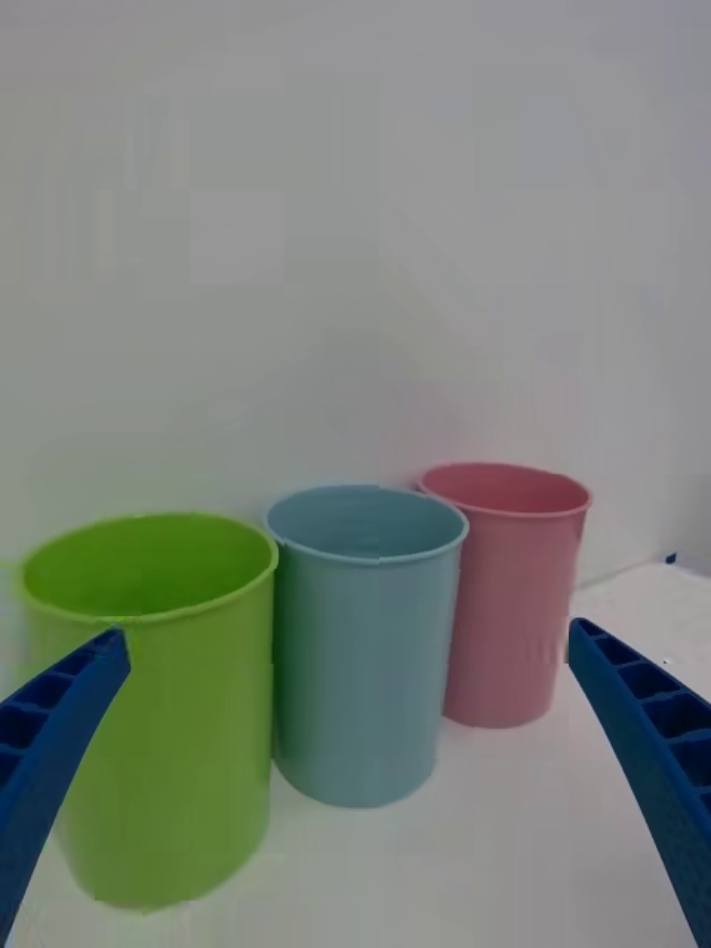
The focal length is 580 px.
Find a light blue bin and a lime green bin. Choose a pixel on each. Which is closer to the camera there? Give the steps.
Light blue bin: at (363, 616), depth ≈ 41.1 cm
Lime green bin: at (178, 778), depth ≈ 35.9 cm
Comparison: 35.9 < 41.1
Closer: lime green bin
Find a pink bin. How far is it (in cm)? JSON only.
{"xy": [519, 554], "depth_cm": 50.4}
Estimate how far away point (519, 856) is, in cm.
42.5
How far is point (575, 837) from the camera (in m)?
0.443
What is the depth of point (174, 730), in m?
0.348
